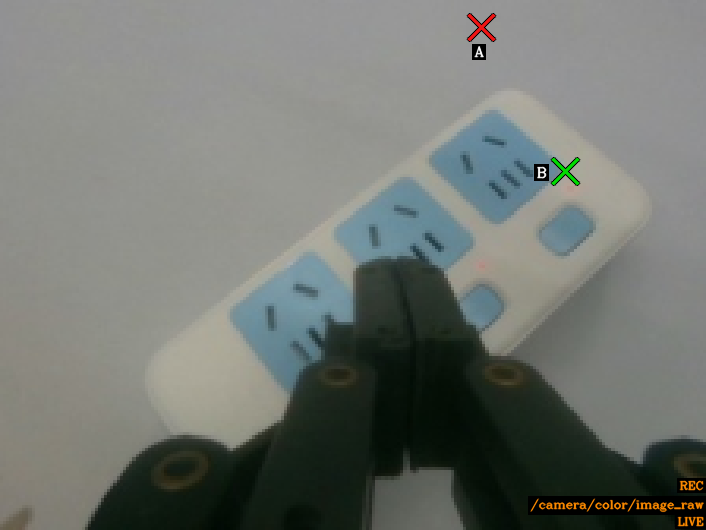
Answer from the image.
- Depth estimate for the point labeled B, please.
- 0.163 m
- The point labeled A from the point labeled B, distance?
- 0.101 m
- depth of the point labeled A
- 0.225 m
